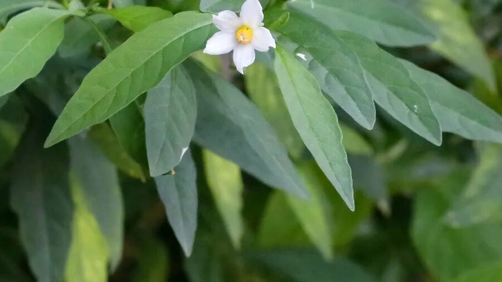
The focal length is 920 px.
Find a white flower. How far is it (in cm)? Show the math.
Position in the image: (240, 34)
Opposite edges: (211, 55), (262, 13)
Apparent size = sqrt((262 - 211)^2 + (55 - 13)^2) = 66 px
Actual size: about 1.2 cm
Distance from the camera = focal length * actual size / apparent size = 920 * 1.2 / 66 = 16.7 cm
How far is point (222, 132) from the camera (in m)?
0.197
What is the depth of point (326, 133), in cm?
16.4
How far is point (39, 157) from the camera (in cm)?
23.6
